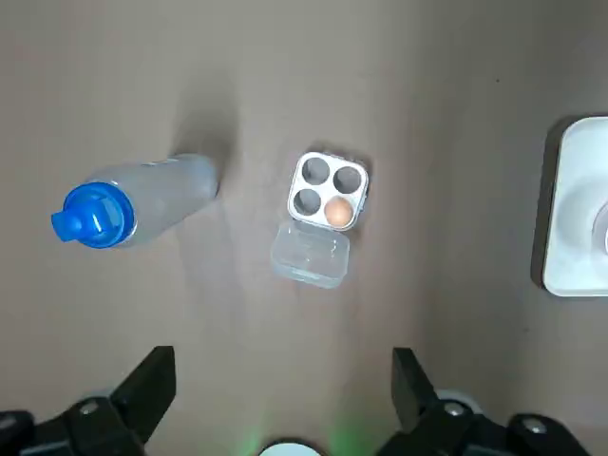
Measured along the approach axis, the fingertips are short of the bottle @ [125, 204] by 197 millimeters.
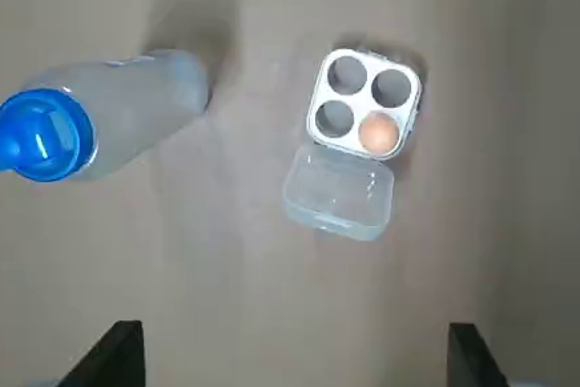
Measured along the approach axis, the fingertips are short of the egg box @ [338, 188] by 356 millimeters.
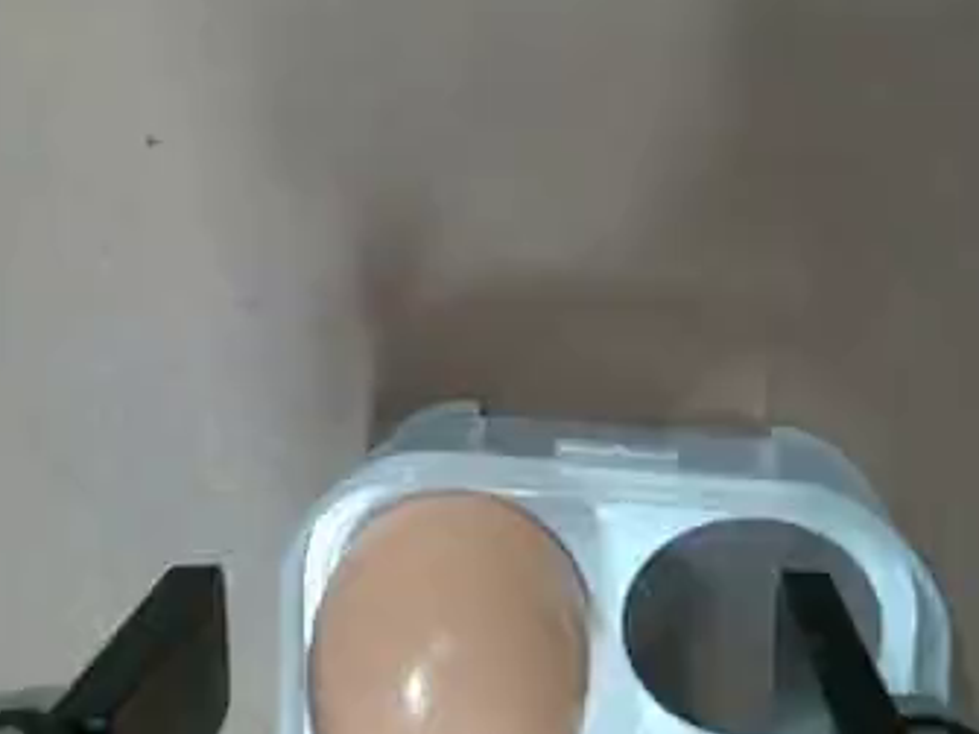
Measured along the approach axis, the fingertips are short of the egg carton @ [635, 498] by 16 millimeters.
